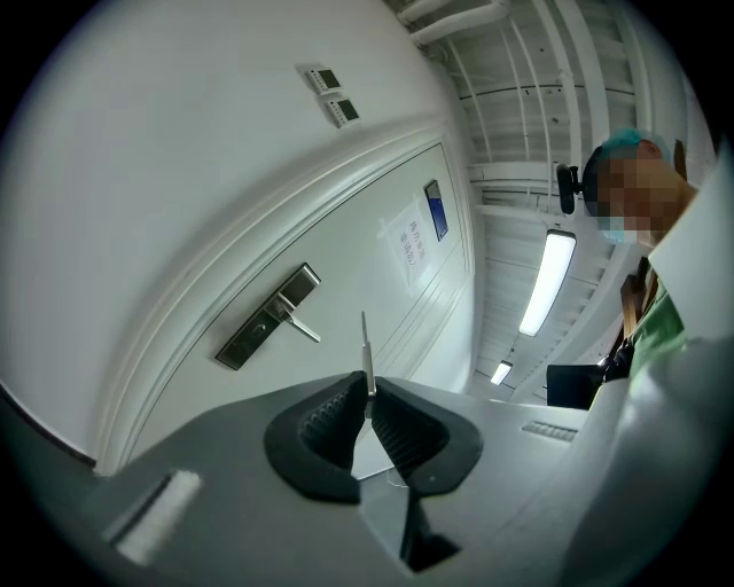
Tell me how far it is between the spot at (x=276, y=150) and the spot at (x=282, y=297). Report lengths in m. 0.341
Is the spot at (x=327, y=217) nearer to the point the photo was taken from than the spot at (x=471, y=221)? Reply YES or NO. YES
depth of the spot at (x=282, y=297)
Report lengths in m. 0.397
